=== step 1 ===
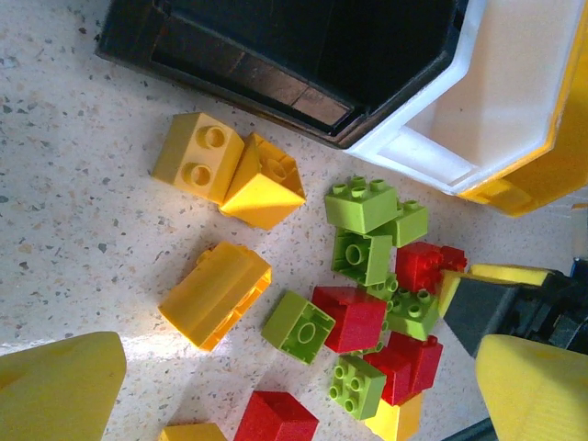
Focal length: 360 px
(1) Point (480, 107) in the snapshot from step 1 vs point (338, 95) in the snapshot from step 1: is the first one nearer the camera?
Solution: No.
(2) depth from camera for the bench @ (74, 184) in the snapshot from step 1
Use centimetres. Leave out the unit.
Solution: 14.3
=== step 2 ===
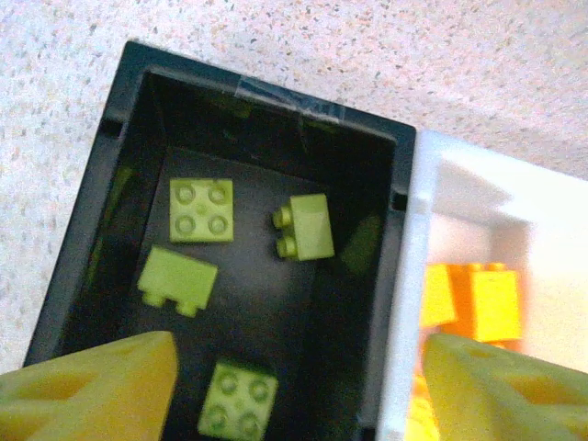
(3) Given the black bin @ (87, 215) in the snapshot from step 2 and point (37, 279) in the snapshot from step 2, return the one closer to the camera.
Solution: black bin @ (87, 215) in the snapshot from step 2
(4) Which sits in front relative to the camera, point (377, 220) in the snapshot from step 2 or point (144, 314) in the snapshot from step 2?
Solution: point (377, 220) in the snapshot from step 2
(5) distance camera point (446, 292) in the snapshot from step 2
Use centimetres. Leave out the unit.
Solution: 19.5
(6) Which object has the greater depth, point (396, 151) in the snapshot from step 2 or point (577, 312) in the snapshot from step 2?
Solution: point (577, 312) in the snapshot from step 2
